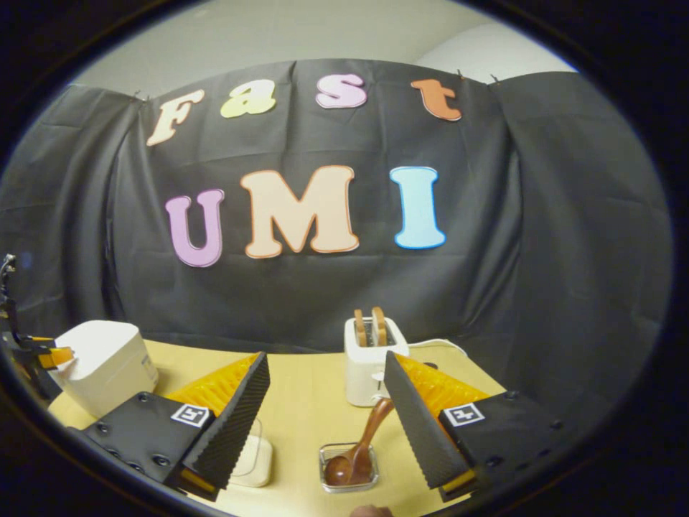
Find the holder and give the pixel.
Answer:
(349, 467)

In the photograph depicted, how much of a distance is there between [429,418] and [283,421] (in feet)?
1.619

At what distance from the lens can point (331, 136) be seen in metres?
0.750

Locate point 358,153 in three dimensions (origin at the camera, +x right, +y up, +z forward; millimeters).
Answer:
(55, 431, 760)

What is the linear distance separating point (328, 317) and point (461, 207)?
26.47 inches

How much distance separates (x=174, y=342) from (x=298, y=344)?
0.571 m

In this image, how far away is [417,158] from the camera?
0.771m

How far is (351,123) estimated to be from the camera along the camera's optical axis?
75.4 cm

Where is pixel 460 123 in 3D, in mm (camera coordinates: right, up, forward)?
(532, 689, 774)

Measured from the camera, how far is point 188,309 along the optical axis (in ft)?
2.463

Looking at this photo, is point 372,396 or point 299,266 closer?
point 372,396

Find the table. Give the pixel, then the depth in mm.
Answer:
(310, 410), 429 mm

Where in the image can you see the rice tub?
(255,455)

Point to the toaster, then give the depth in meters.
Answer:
(370, 359), 0.412 meters

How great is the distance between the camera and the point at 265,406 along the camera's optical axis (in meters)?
0.427

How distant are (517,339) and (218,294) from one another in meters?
1.199

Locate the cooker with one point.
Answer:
[104, 367]

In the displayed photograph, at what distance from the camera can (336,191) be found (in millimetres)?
754

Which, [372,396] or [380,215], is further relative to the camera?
[380,215]

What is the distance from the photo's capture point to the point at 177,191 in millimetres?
699

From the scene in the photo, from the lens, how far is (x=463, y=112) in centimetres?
77.6

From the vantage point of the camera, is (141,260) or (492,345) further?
(492,345)
